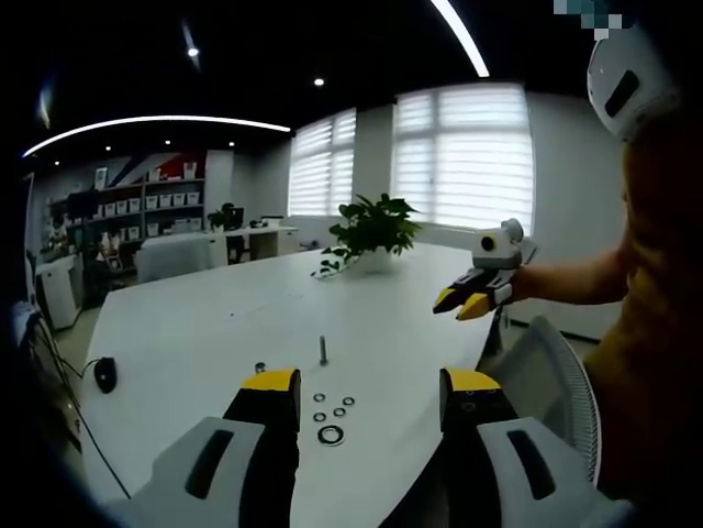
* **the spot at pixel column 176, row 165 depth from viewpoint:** 292 cm
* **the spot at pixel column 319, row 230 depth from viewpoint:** 369 cm
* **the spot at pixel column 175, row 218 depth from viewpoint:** 304 cm
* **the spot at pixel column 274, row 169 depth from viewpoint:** 427 cm
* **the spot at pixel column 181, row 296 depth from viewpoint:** 66 cm
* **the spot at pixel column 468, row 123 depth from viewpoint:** 200 cm
